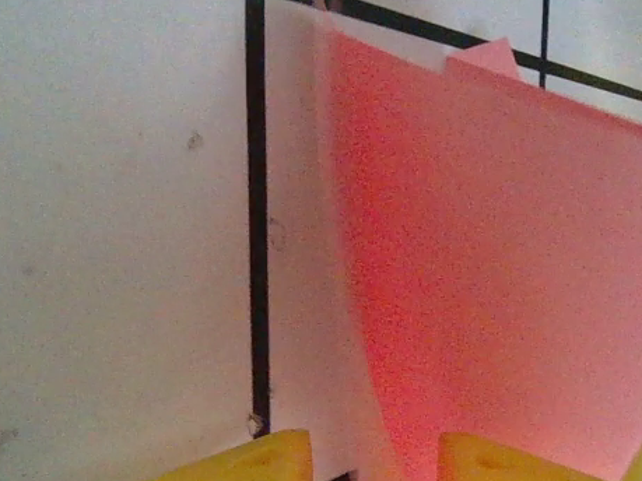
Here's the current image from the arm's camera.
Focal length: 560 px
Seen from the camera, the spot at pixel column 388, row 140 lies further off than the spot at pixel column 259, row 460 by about 3.0 centimeters.
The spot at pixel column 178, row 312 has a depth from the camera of 9.2 centimeters.
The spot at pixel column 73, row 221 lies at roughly 8.1 centimeters from the camera.
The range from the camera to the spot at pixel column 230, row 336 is 9.9 centimeters.
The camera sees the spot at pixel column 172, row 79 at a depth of 8.9 centimeters.
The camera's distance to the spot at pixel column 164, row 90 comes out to 8.8 centimeters.
